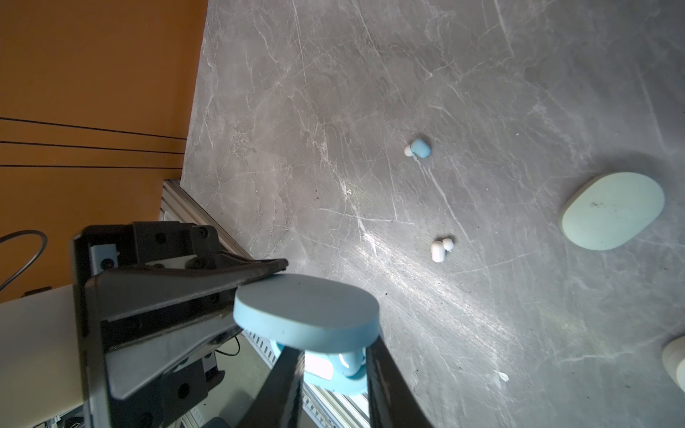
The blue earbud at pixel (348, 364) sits 10 centimetres from the camera.
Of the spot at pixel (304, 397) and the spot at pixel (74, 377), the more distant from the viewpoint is the spot at pixel (304, 397).
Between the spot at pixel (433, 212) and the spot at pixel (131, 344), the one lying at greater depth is the spot at pixel (433, 212).
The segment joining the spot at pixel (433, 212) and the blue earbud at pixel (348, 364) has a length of 20 centimetres.
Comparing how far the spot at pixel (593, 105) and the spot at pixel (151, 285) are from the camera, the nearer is the spot at pixel (151, 285).
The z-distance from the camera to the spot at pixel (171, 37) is 46 centimetres.
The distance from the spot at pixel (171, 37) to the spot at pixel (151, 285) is 55 centimetres.
